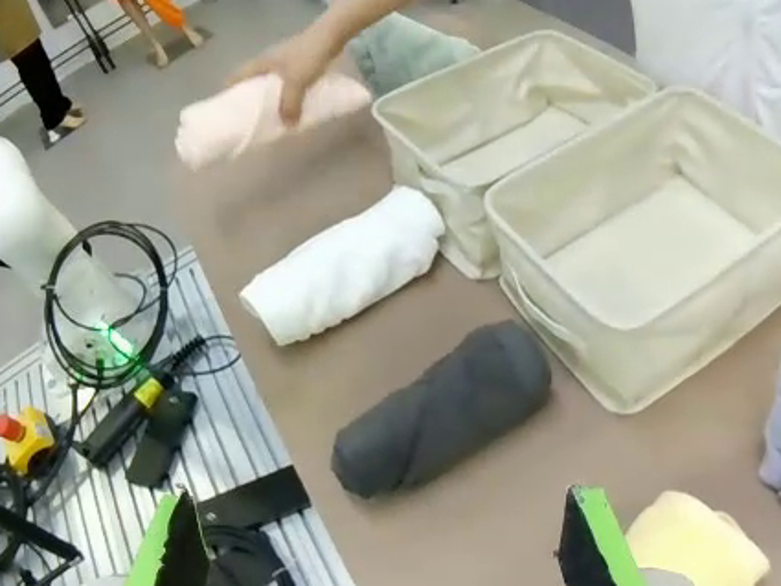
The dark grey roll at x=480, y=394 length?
21.3 cm
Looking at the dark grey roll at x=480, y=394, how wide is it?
8.0 cm
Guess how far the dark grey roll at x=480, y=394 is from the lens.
57.2 cm
